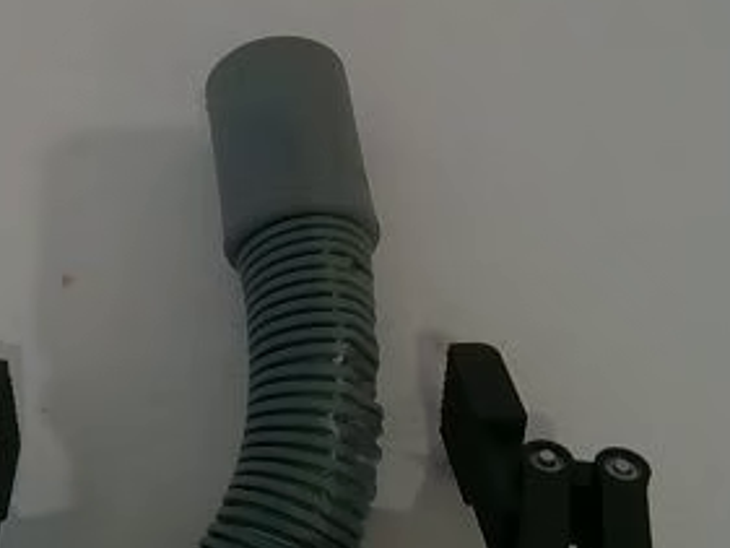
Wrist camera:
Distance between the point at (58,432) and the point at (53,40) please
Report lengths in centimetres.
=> about 8.3 centimetres
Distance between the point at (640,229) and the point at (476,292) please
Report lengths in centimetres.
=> about 3.3 centimetres
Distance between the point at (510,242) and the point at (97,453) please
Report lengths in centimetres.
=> about 8.8 centimetres
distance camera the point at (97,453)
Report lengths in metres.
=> about 0.188 metres
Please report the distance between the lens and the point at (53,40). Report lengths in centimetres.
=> about 20.9 centimetres
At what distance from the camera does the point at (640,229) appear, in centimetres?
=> about 20.5 centimetres
